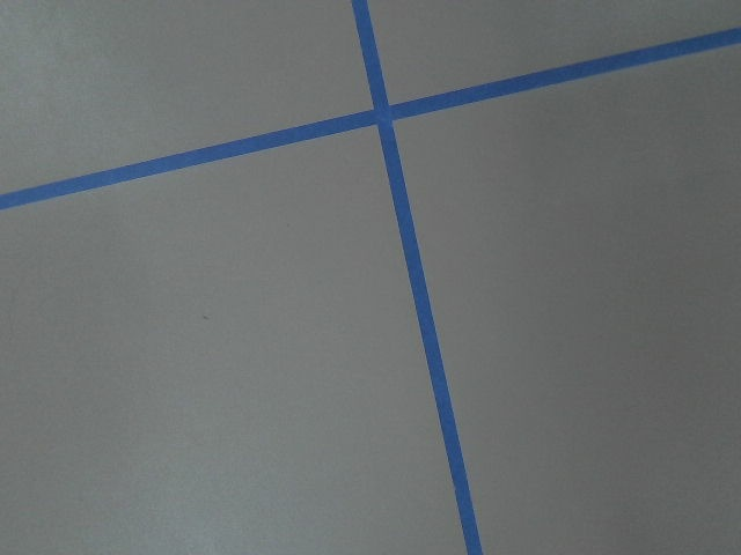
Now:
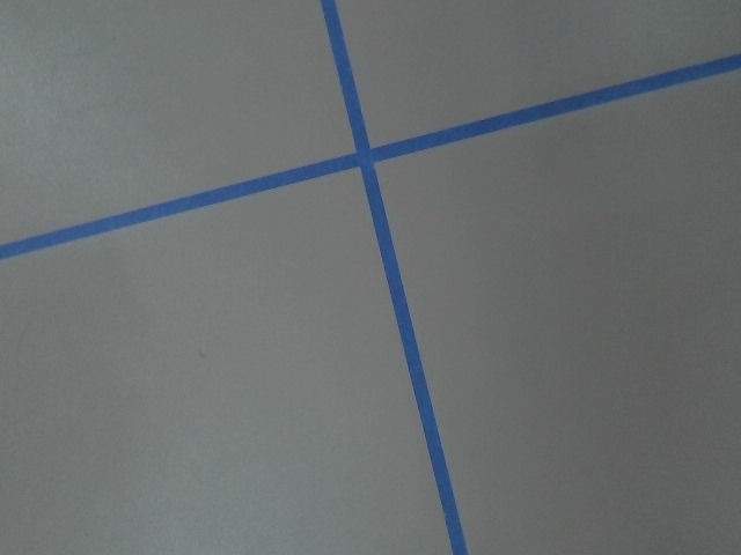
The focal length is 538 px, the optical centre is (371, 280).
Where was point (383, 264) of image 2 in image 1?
[399, 228]
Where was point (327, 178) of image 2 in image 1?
[341, 136]
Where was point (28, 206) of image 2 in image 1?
[22, 156]
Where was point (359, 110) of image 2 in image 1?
[378, 64]
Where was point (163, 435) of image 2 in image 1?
[163, 401]
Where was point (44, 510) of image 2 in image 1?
[35, 477]
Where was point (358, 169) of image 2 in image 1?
[375, 127]
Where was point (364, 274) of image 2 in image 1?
[378, 238]
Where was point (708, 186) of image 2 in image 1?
[737, 156]
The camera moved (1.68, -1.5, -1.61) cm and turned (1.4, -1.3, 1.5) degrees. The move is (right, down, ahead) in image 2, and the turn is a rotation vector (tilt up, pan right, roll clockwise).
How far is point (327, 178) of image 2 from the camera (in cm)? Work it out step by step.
Same point in image 1: (341, 136)
Lens distortion: small
Corrected for the turn = (341, 136) rotated by (-1.4, 1.3, -1.5) degrees = (350, 151)
Disparity in y = 151 - 178 = -27 px
Pixels from centre = 151 - 280 = -129 px
Depth = (focal length * move down - pixels from centre * move ahead) / disparity = (538 * (-1.5) - (-129) * (-1.61)) / (-27) = (-807 - 207.69) / (-27) = -1014.69 / (-27) = 37.6 cm
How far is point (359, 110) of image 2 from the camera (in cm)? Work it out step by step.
Same point in image 1: (378, 64)
Lens distortion: small
Corrected for the turn = (378, 64) rotated by (-1.4, 1.3, -1.5) degrees = (385, 79)
Disparity in y = 79 - 110 = -31 px
Pixels from centre = 79 - 280 = -201 px
Depth = (focal length * move down - pixels from centre * move ahead) / disparity = (538 * (-1.5) - (-201) * (-1.61)) / (-31) = (-807 - 323.61) / (-31) = -1130.61 / (-31) = 36.5 cm
